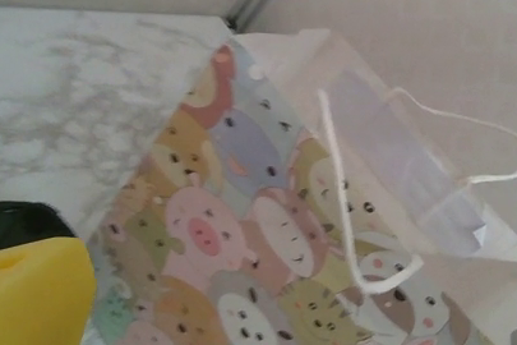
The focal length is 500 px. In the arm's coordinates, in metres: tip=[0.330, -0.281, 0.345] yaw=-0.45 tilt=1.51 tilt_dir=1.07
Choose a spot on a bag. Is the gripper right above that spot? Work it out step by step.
Bag: pixel (254, 300)
Going straight down, the gripper lands: below the picture
Gap right in the picture ~ 0.071 m
Gap up in the picture ~ 0.121 m
Picture right, in the arm's axes = (cos(yaw), sin(yaw)) = (cos(-0.45), sin(-0.45)) = (0.900, -0.435)
Picture up, in the arm's axes = (-sin(yaw), cos(yaw)) = (0.435, 0.900)
Move = gap right * picture right + gap up * picture up = 0.071 * (0.900, -0.435) + 0.121 * (0.435, 0.900) = (0.117, 0.078) m
Goal = tip + move = (0.330, -0.281) + (0.117, 0.078) = (0.447, -0.203) m
Distance to move = sqrt(0.117**2 + 0.078**2) = 0.141 m
Lined up (within 0.02 m)? 0.141 >= 0.02, so no
